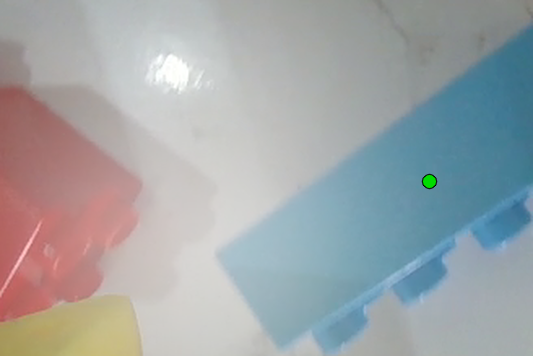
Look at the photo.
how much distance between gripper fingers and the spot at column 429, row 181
2.4cm
